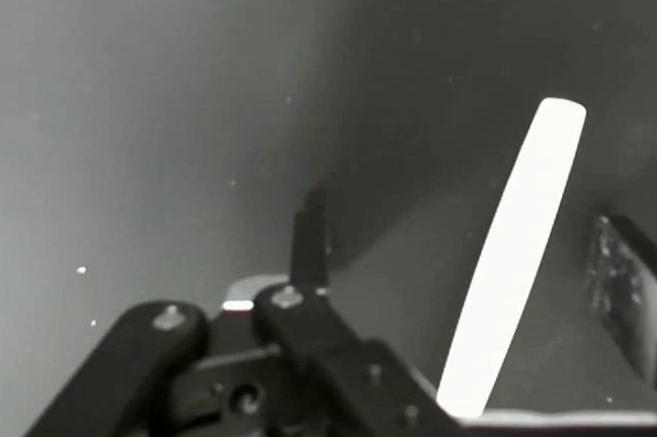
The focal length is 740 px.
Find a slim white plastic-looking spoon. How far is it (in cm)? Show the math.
Pixel: (512, 252)
Endpoints: (483, 248), (538, 267)
Apparent size = sqrt((538 - 483)^2 + (267 - 248)^2) = 58 px
Real size: about 1.4 cm
Depth = focal length * real size / apparent size = 740 * 1.4 / 58 = 17.9 cm
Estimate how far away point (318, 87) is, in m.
0.158
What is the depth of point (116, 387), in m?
0.099
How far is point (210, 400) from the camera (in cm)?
11.4
